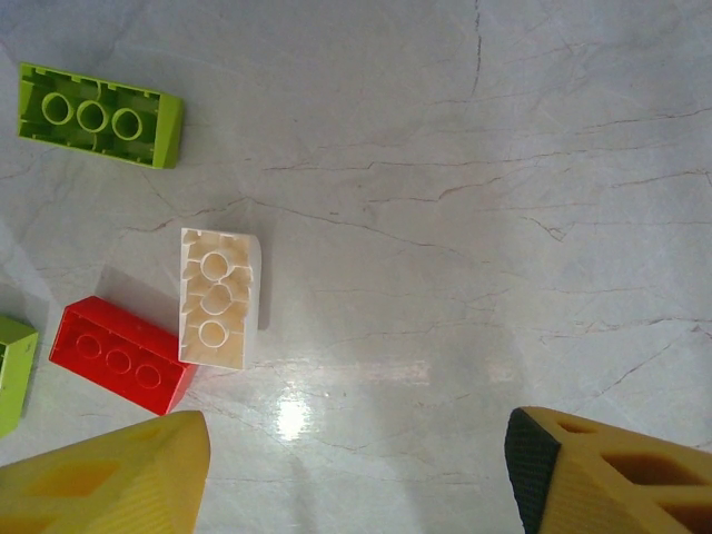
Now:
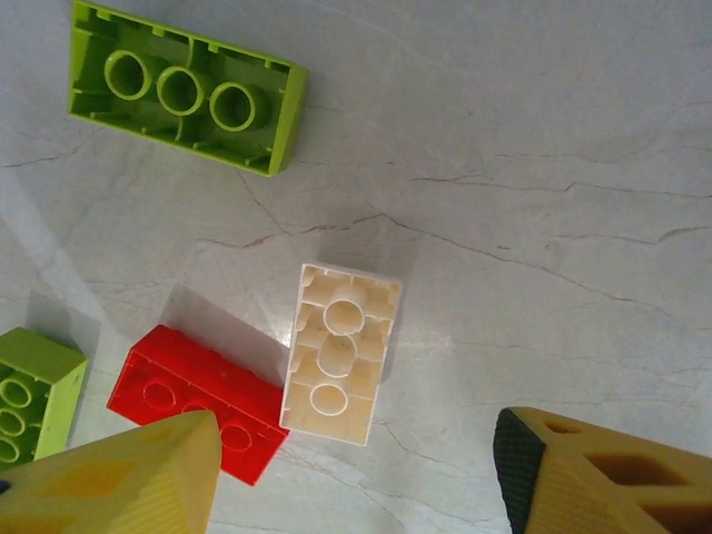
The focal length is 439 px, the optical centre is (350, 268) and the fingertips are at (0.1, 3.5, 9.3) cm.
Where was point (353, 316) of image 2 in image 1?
[222, 265]
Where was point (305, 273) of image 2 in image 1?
[186, 235]
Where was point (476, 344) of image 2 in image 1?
[328, 291]
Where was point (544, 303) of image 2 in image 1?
[370, 253]
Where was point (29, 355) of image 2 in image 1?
out of view
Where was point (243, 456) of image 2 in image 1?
[155, 393]
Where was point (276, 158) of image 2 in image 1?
[158, 155]
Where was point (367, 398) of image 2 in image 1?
[241, 332]
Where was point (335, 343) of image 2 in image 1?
[217, 293]
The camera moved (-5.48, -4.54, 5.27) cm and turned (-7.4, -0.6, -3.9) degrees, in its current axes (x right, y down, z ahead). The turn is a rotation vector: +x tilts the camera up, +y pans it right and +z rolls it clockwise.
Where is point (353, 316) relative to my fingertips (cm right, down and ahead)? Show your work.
Match in image 1: (222, 265)
Lens distortion: small
Corrected for the turn = (222, 265) rotated by (7.4, 0.6, 3.9) degrees = (228, 199)
Shift in x = 228 - 353 = -125 px
Pixels from centre = 228 - 350 = -122 px
Depth = (focal length * move right - pixels from centre * move ahead) / shift = (439 * (-5.48) - (-122) * 5.27) / (-125) = (-2405.72 - (-642.94)) / (-125) = -1762.78 / (-125) = 14.1 cm
Right of the camera = (x - centre x) * depth / focal length = (353 - 350) * 14.1 / 439 = 0.1 cm
Down from the camera = (y - centre y) * depth / focal length = (316 - 268) * 14.1 / 439 = 1.5 cm
Offset = (right, down, depth) - fingertips = (0.1, 1.5, 14.1) - (0.1, 3.5, 9.3) = (0.0, -2.0, 4.8) cm
If I closed now, would that point be between the fingertips? no
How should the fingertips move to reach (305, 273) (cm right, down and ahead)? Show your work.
Match in image 1: (186, 235)
Lens distortion: small
Corrected for the turn = (186, 235) rotated by (7.4, 0.6, 3.9) degrees = (193, 166)
Shift in x = 193 - 305 = -112 px
Pixels from centre = 193 - 350 = -157 px
Depth = (focal length * move right - pixels from centre * move ahead) / shift = (439 * (-5.48) - (-157) * 5.27) / (-112) = (-2405.72 - (-827.39)) / (-112) = -1578.33 / (-112) = 14.1 cm
Right of the camera = (x - centre x) * depth / focal length = (305 - 350) * 14.1 / 439 = -1.4 cm
Down from the camera = (y - centre y) * depth / focal length = (273 - 268) * 14.1 / 439 = 0.2 cm
Offset = (right, down, depth) - fingertips = (-1.4, 0.2, 14.1) - (0.1, 3.5, 9.3) = (-1.5, -3.3, 4.8) cm
If I closed now, would that point be between the fingertips? no
